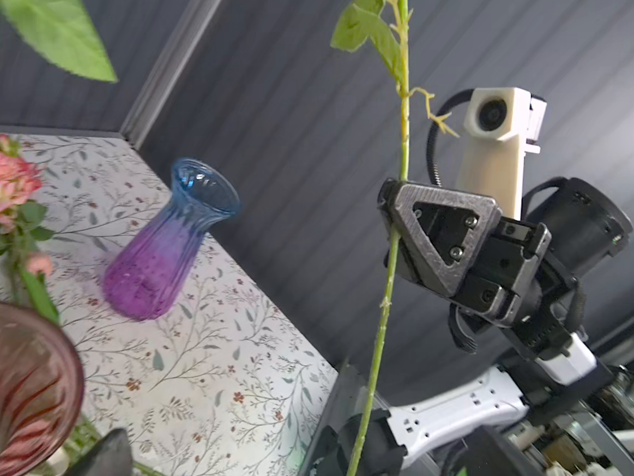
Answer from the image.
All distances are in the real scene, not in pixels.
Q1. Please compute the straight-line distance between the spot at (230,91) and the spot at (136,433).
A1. about 65.1 cm

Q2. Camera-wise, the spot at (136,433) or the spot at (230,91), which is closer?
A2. the spot at (136,433)

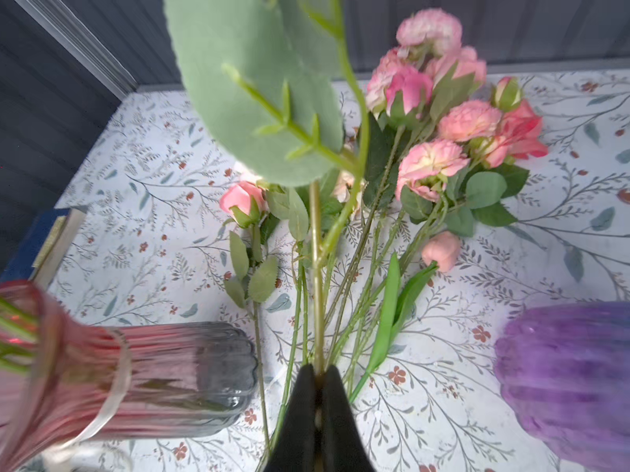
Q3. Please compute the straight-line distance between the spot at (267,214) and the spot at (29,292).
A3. about 25.8 cm

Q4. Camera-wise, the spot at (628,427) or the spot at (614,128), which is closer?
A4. the spot at (628,427)

